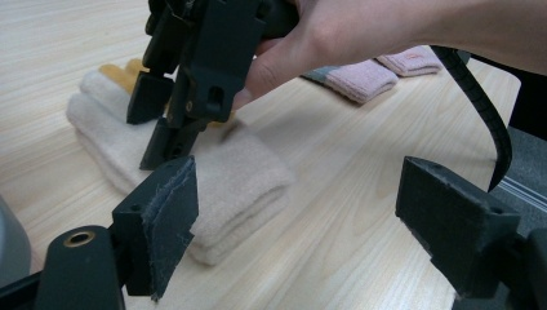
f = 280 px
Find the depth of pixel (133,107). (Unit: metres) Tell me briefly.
Somewhere near 0.190 metres.
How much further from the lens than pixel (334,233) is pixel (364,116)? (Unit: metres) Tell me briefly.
Looks like 0.095 metres.
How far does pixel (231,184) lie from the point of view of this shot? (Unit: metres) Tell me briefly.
The camera is 0.170 metres from pixel (231,184).
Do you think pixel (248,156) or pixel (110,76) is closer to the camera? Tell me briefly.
Pixel (248,156), I think.
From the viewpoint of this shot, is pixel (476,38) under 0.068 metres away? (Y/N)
N
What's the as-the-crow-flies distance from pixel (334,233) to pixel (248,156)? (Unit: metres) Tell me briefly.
Roughly 0.079 metres in a straight line.
